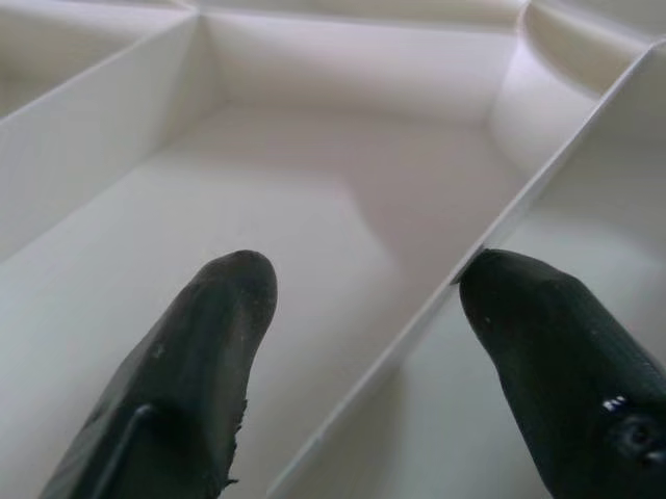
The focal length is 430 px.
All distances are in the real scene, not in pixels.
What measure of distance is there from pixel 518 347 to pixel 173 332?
0.191 feet

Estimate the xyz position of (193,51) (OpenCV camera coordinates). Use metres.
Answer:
(-0.066, -0.091, 0.194)

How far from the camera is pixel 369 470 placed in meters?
0.098

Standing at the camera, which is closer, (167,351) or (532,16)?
(167,351)

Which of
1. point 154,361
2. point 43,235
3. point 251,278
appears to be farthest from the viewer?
point 43,235

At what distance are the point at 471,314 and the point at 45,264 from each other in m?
0.150

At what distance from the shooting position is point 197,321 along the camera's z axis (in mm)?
65

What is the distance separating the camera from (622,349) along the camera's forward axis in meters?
0.060

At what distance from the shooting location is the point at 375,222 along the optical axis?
156mm

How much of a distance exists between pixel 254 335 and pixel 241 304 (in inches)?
0.44

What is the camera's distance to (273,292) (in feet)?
0.324

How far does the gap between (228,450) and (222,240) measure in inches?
3.74

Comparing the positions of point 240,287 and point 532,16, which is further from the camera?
point 532,16

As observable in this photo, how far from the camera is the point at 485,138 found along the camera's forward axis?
0.600ft

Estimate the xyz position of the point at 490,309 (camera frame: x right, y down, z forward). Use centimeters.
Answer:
(3.2, 1.3, 8.7)

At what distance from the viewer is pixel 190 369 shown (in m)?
0.059

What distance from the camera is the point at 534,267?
0.264 feet
